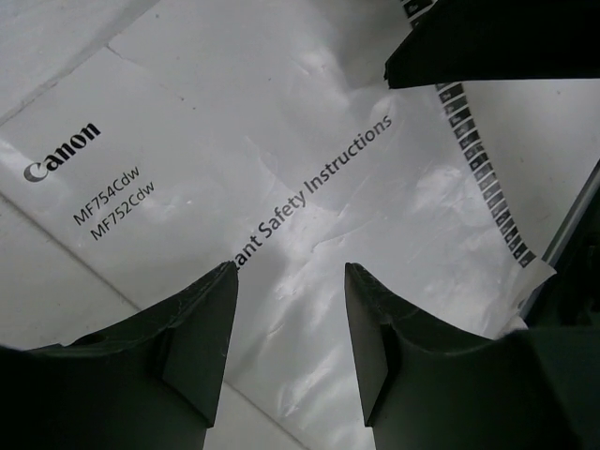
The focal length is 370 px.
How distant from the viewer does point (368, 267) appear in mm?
206

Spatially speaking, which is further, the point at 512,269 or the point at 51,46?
the point at 512,269

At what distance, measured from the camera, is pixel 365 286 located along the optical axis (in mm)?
111

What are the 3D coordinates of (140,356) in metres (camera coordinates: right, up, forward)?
(-0.029, -0.022, 0.064)

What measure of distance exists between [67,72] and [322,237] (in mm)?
132

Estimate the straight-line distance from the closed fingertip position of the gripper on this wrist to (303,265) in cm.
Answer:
3.7

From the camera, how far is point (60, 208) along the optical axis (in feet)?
0.452

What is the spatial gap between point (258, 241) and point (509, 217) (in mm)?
200

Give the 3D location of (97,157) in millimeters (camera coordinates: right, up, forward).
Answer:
(-82, 29, 145)

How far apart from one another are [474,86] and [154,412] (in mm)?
279

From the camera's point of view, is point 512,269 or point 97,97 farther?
point 512,269

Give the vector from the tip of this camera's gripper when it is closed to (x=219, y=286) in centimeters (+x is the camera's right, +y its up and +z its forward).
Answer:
(-2.2, -0.2, -2.8)

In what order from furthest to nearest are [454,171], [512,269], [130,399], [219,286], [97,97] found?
[512,269] > [454,171] > [97,97] > [219,286] > [130,399]

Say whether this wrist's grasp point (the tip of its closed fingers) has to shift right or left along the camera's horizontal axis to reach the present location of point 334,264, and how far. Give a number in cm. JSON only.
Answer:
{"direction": "right", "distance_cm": 2.3}

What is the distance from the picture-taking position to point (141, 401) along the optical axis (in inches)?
2.53

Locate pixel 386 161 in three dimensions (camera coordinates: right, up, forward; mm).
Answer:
(50, 40, 216)

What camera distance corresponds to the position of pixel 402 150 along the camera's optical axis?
223 mm

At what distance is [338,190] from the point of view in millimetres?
199

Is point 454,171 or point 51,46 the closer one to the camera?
point 51,46

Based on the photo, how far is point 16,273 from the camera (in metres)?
0.131

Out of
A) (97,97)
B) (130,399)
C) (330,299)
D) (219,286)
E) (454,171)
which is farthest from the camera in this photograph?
(454,171)

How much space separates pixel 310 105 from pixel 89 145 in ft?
0.349

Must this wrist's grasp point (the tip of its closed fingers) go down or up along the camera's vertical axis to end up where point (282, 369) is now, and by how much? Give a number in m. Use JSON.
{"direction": "down", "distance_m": 0.052}

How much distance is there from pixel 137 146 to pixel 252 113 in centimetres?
5.6

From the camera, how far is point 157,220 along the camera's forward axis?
0.506 ft

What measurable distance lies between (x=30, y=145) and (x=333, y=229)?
0.446 ft

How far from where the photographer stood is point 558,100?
31.4 centimetres
